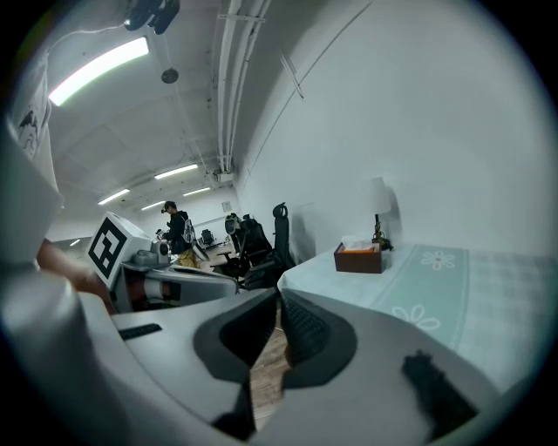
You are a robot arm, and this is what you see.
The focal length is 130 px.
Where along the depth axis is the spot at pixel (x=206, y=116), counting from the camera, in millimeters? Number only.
2244
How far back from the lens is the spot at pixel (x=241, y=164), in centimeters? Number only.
342.7
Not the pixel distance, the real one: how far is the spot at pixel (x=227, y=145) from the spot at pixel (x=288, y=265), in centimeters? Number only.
269.0
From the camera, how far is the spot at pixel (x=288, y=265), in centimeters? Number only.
128.0
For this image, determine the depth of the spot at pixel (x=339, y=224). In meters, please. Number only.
1.036
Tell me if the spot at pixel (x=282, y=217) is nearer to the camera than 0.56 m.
no
